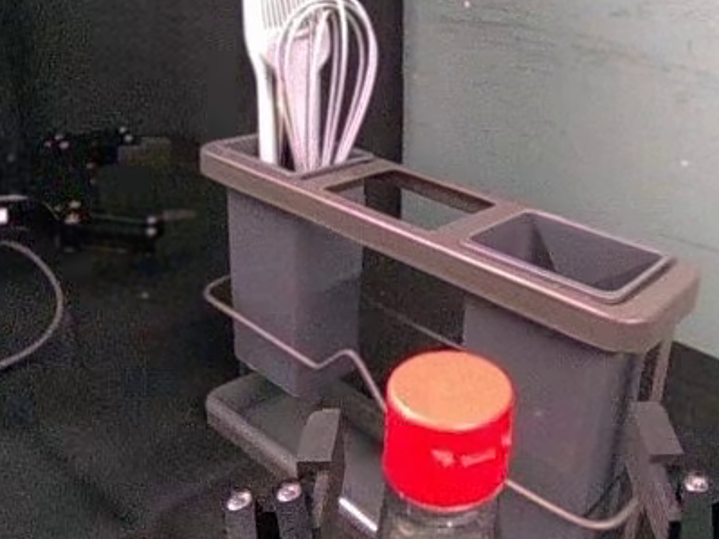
Query: For the red cap, is its width over 6 cm?
Result: Nope.
Query: Estimate how far from the lens the red cap is. Answer in centimeters. Answer in a sentence.
Result: The camera is 15.6 cm from the red cap.
